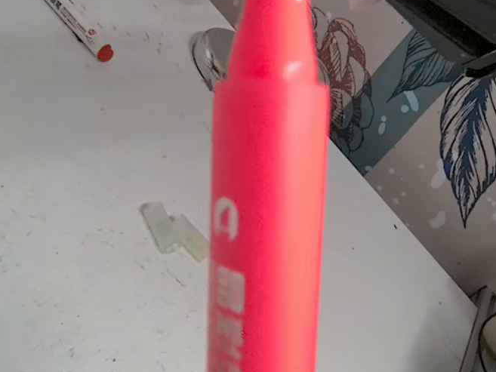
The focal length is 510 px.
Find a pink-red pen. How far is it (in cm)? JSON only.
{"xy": [269, 118], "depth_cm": 5.8}
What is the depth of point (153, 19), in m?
0.59
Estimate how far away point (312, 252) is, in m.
0.06
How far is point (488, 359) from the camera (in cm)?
57.2
